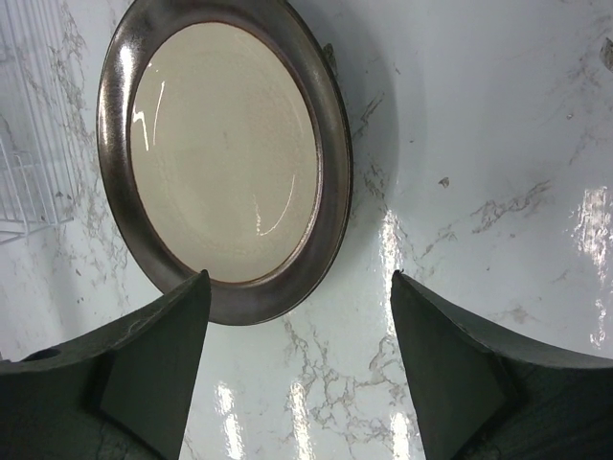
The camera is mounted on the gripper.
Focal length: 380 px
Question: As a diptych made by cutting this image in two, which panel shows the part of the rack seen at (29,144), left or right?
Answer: Left.

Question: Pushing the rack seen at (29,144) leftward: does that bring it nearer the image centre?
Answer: No.

